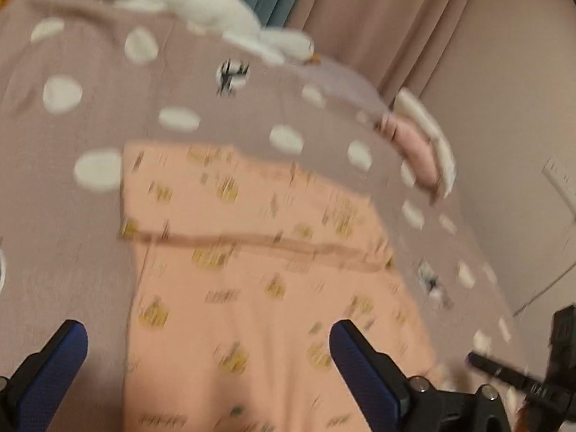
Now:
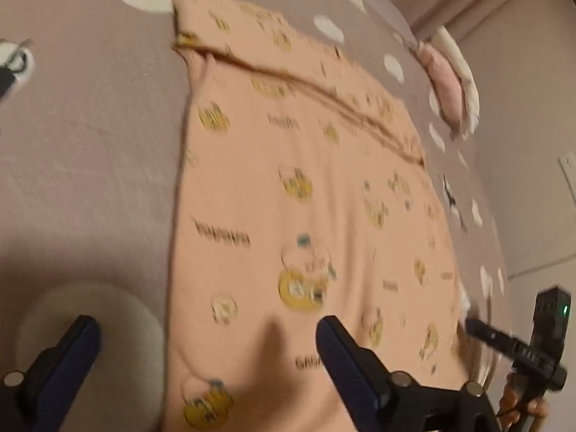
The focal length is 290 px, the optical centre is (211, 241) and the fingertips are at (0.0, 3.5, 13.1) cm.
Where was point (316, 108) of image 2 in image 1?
[261, 261]
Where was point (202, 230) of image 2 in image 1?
[143, 420]
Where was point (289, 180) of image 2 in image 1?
[225, 359]
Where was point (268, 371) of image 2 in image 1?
out of view
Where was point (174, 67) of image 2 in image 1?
[120, 262]
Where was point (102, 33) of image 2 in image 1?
[58, 229]
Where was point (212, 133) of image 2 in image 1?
[151, 331]
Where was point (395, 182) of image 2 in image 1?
[354, 305]
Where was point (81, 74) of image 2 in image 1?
[44, 282]
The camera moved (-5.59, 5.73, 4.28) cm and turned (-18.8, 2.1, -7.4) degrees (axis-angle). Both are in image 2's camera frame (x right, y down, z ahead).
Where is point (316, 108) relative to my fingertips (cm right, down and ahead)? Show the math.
In image 1: (261, 261)
Lens distortion: too large to triangulate
Estimated depth: about 23.8 cm
Right of the camera: about 9.9 cm
Down from the camera: about -12.5 cm
From the fingertips = (right, down, depth) - fingertips = (9.9, -12.5, 23.8) - (0.0, 3.5, 13.1) = (9.9, -16.0, 10.7) cm
Between the fingers? no
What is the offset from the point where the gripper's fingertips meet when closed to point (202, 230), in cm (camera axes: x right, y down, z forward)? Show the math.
In image 1: (143, 420)
Lens distortion: too large to triangulate
Estimated depth: about 14.1 cm
Right of the camera = (x - centre x) * depth / focal length = (202 - 211) * 14.1 / 290 = -0.4 cm
Down from the camera = (y - centre y) * depth / focal length = (230 - 241) * 14.1 / 290 = -0.5 cm
From the fingertips = (right, down, depth) - fingertips = (-0.4, -0.5, 14.1) - (0.0, 3.5, 13.1) = (-0.4, -4.0, 1.0) cm
Between the fingers? no
